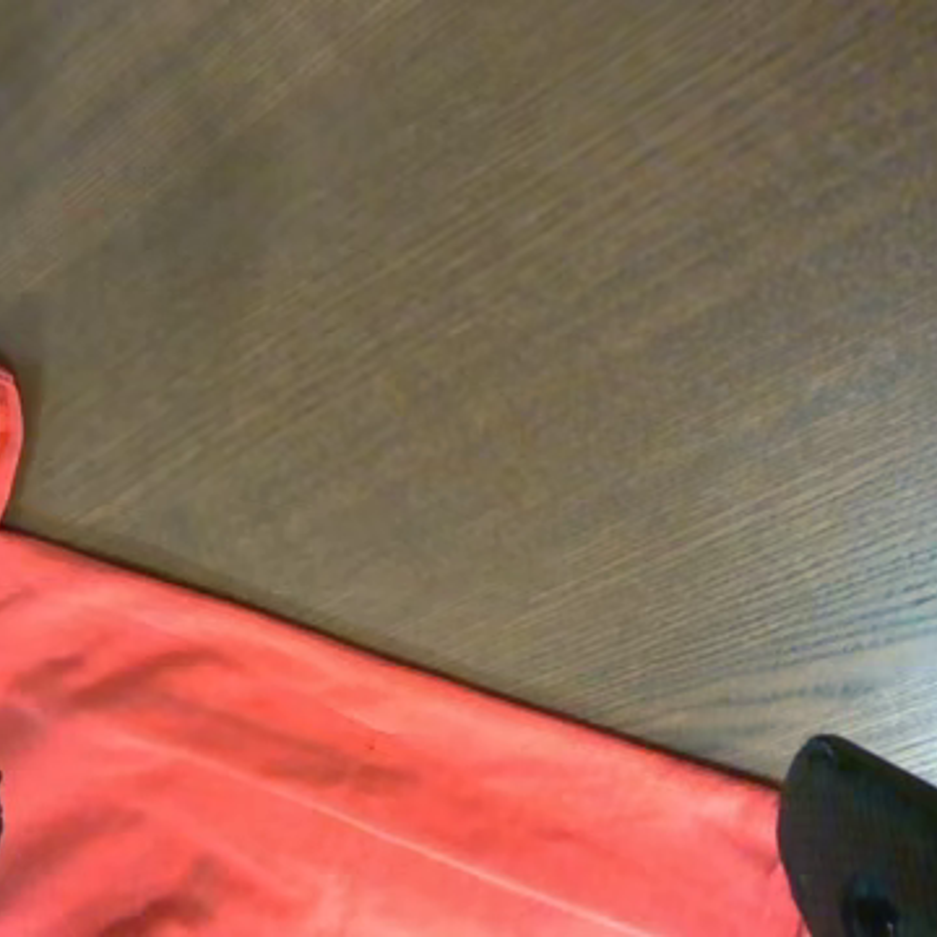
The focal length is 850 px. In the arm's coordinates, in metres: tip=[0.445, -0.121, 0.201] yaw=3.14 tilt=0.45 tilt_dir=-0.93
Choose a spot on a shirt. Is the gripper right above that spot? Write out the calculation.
Shirt: at (266, 784)
Where the gripper would land: (557, 524)
Gap right in the image ≈ -0.112 m
Gap up in the image ≈ -0.110 m
Image right, in the arm's axes = (cos(yaw), sin(yaw)) = (cos(3.14), sin(3.14)) = (-1.000, 0.002)
Image up, in the arm's axes = (-sin(yaw), cos(yaw)) = (-0.002, -1.000)
Move = gap right × image right + gap up × image up = -0.112 × (-1.000, 0.002) + (-0.110) × (-0.002, -1.000) = (0.112, 0.110) m
Goal = tip + move = (0.445, -0.121) + (0.112, 0.110) = (0.557, -0.011) m
Distance to move = √(0.112² + 0.110²) = 0.157 m
Lined up (within 0.02 m)? 0.157 ≥ 0.02, so no
